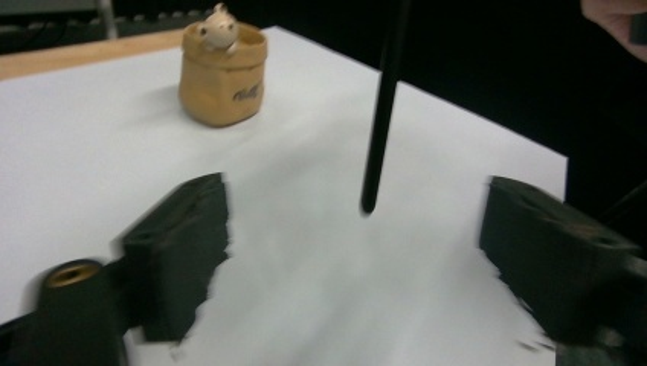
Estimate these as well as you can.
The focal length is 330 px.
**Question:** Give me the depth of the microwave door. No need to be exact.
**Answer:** not visible

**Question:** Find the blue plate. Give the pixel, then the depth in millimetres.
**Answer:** not visible

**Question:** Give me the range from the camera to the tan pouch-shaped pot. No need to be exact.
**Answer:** approximately 293 mm

